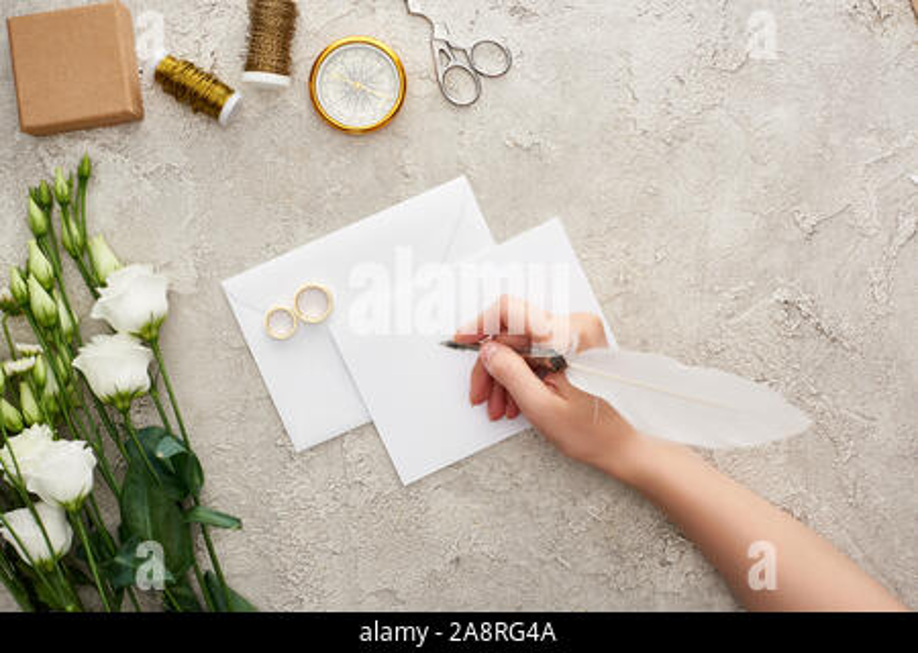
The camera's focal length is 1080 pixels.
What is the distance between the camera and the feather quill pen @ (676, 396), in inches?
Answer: 23.0
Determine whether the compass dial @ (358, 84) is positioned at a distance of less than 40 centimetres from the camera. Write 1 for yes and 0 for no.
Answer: 0
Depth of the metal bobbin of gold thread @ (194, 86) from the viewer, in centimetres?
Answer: 67.3
